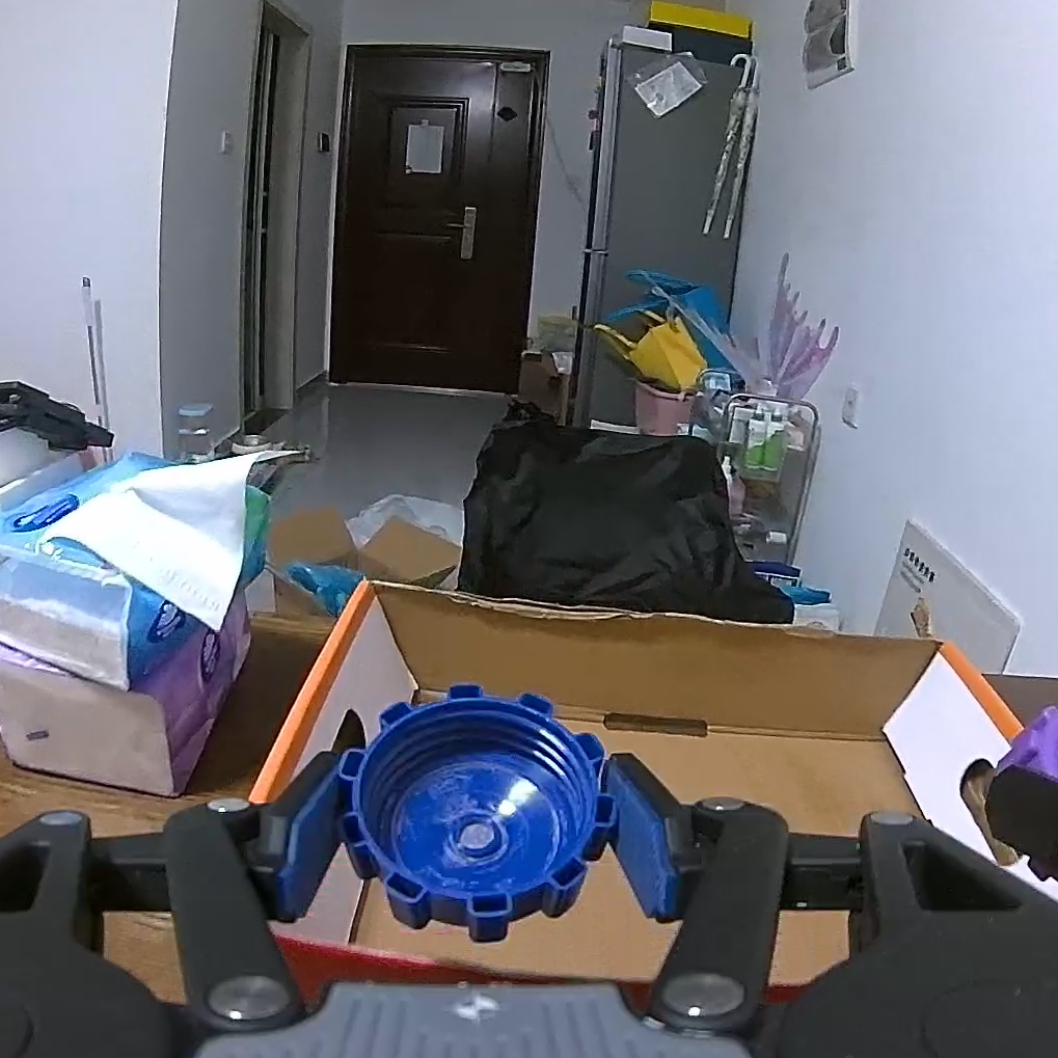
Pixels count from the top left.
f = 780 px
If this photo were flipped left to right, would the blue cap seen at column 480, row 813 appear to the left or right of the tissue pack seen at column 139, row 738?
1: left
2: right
1: left
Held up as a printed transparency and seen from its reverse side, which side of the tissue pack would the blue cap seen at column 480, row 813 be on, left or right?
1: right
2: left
2: left
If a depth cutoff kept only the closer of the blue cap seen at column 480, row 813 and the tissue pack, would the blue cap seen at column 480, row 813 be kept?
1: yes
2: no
1: yes
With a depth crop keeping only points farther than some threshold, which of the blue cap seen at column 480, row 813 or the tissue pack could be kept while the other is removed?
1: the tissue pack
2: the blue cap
1: the tissue pack
